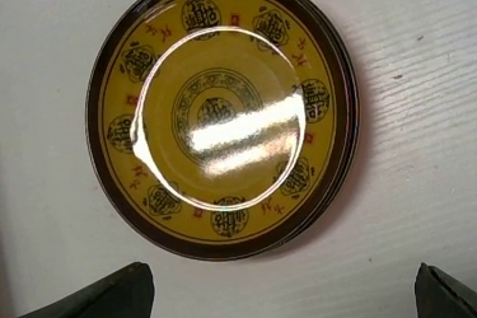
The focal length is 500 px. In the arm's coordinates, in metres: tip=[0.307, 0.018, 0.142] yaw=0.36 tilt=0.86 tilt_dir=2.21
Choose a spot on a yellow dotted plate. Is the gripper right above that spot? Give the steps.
Yellow dotted plate: at (223, 118)
Spot straight below the gripper: (364, 236)
Offset right in the picture ~ -0.078 m
Offset up in the picture ~ 0.063 m
Picture right, in the arm's axes = (cos(yaw), sin(yaw)) = (cos(0.36), sin(0.36)) = (0.936, 0.352)
Picture up, in the arm's axes = (-sin(yaw), cos(yaw)) = (-0.352, 0.936)
Move = offset right * picture right + offset up * picture up = -0.078 * (0.936, 0.352) + 0.063 * (-0.352, 0.936) = (-0.095, 0.032) m
New position = tip + move = (0.307, 0.018) + (-0.095, 0.032) = (0.212, 0.050) m
Length of the move = sqrt((-0.095)**2 + 0.032**2) = 0.100 m
Lined up (within 0.02 m)? 0.100 >= 0.02, so no
